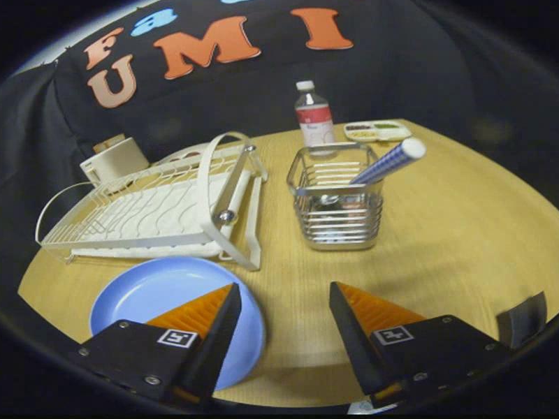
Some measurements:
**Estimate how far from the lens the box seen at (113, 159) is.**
approximately 51.9 cm

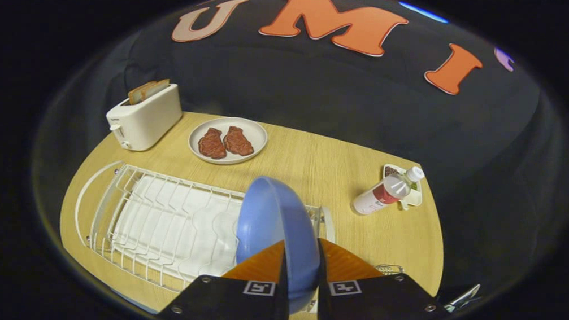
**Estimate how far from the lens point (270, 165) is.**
approximately 44.2 cm

